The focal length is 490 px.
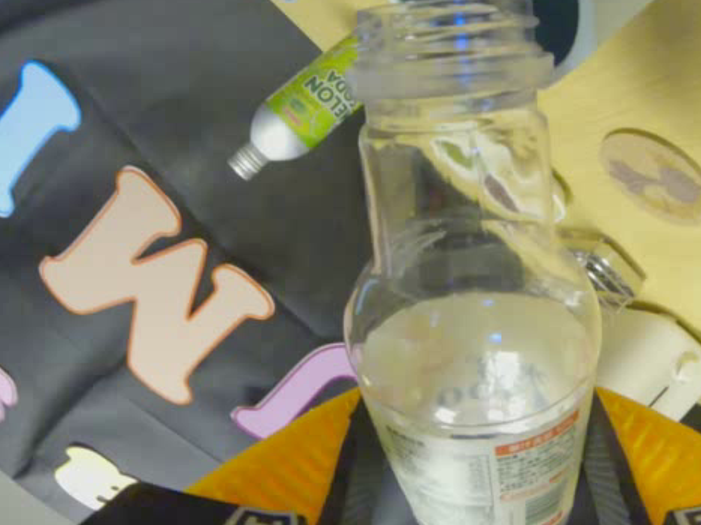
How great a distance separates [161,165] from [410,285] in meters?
0.736

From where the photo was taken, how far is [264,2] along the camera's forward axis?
68.0 centimetres

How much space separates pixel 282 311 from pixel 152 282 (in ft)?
0.742

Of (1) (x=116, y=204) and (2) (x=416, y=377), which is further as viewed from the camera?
(1) (x=116, y=204)

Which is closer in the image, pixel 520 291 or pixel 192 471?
pixel 520 291

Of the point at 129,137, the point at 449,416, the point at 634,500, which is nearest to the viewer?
the point at 634,500

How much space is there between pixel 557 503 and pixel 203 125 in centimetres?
74.6

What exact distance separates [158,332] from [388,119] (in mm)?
798

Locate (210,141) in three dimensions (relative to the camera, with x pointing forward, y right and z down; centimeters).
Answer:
(73.2, -22.7, -20.4)

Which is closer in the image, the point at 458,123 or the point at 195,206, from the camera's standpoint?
the point at 458,123

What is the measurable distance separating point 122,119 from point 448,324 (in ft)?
2.601

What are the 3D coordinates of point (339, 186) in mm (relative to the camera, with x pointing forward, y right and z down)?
(749, -18, -131)

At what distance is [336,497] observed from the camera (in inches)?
3.67

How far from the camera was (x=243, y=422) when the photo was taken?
32.53 inches

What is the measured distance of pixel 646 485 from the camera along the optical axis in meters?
0.079

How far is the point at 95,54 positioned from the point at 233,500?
0.858 meters

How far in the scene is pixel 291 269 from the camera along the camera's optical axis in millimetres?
775

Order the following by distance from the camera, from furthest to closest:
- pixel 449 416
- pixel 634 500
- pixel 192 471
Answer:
pixel 192 471 → pixel 449 416 → pixel 634 500

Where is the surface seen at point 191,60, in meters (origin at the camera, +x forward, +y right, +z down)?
(0.702, -0.276, -0.349)

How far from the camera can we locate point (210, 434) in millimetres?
831

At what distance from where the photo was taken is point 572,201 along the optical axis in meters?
0.377

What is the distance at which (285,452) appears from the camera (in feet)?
0.370

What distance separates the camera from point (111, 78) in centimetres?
70.6
